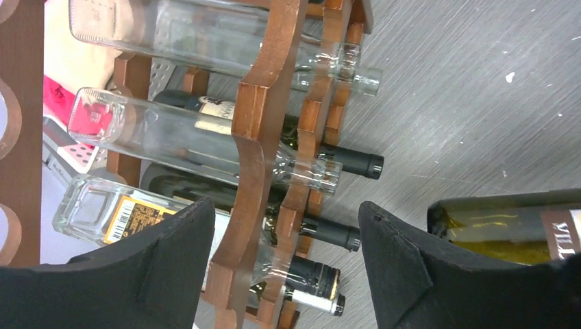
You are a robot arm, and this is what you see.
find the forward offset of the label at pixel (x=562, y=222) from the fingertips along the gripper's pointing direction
roughly 0.5 inches
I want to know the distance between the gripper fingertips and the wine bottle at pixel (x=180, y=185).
roughly 10.7 inches
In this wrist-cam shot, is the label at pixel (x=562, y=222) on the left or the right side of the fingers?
right
